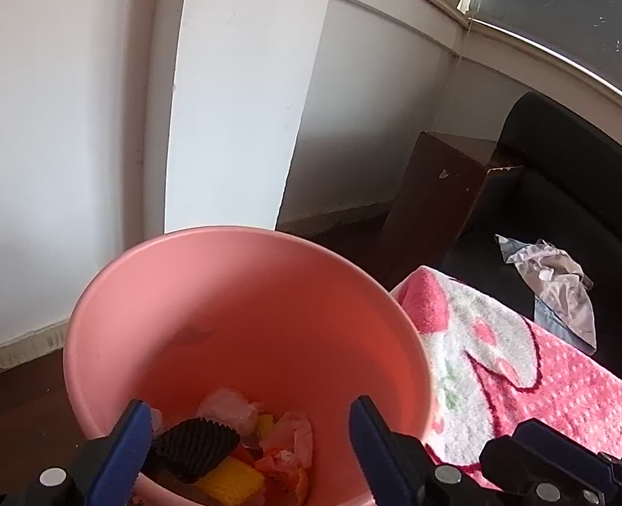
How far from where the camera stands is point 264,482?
0.887 ft

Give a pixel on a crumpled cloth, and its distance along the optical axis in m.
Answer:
(555,288), 0.742 m

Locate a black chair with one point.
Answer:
[607,238]

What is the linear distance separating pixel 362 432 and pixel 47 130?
61.7 cm

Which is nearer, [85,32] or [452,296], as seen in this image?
[452,296]

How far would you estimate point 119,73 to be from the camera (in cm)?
49.7

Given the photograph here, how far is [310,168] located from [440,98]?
0.773 m

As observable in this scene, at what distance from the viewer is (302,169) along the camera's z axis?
1.159 metres

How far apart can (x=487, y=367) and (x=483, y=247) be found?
0.604 meters

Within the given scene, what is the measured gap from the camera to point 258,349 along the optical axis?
34.7 centimetres

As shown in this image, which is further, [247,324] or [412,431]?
[247,324]

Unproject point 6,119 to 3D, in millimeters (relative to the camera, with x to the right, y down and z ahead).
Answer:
(-446, -232, 394)

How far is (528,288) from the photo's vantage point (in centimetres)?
74.1

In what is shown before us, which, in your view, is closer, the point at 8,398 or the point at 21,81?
the point at 21,81

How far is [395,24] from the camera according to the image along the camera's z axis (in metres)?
1.019

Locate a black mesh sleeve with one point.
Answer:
(194, 442)

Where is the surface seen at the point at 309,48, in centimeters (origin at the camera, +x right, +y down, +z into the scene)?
(1.1, -37.5, 60.0)

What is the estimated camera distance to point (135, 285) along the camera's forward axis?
242 mm

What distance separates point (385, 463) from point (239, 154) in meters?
0.623

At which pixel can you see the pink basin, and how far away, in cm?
[230,299], 31.8 cm

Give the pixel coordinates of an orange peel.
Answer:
(293, 486)

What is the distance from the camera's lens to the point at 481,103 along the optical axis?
1346 mm
